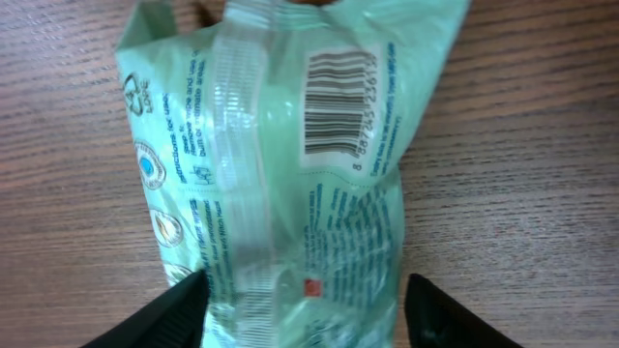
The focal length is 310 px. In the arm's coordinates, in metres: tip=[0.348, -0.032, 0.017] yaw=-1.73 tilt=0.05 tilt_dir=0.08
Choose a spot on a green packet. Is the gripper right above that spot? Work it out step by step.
Green packet: at (278, 98)
Spot straight below the gripper: (305, 288)
Error right in the picture ~ -0.005 m
Error up in the picture ~ 0.057 m
Picture right, in the arm's axes = (cos(yaw), sin(yaw)) = (cos(-1.73), sin(-1.73)) = (-0.159, -0.987)
Picture up, in the arm's axes = (-sin(yaw), cos(yaw)) = (0.987, -0.159)
Move = error right * picture right + error up * picture up = -0.005 * (-0.159, -0.987) + 0.057 * (0.987, -0.159) = (0.057, -0.004) m
New position = tip + move = (0.348, -0.032) + (0.057, -0.004) = (0.405, -0.036) m
Distance to move = sqrt(0.057**2 + (-0.004)**2) = 0.057 m
Lined up (within 0.02 m)? 0.057 >= 0.02, so no
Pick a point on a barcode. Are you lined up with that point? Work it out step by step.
Barcode: at (342, 81)
Spot straight below the gripper: (305, 288)
Error right in the picture ~ 0.009 m
Error up in the picture ~ 0.060 m
Picture right, in the arm's axes = (cos(yaw), sin(yaw)) = (cos(-1.73), sin(-1.73)) = (-0.159, -0.987)
Picture up, in the arm's axes = (-sin(yaw), cos(yaw)) = (0.987, -0.159)
Move = error right * picture right + error up * picture up = 0.009 * (-0.159, -0.987) + 0.060 * (0.987, -0.159) = (0.058, -0.018) m
New position = tip + move = (0.348, -0.032) + (0.058, -0.018) = (0.406, -0.050) m
Distance to move = sqrt(0.058**2 + (-0.018)**2) = 0.061 m
Lined up (within 0.02 m)? 0.061 >= 0.02, so no
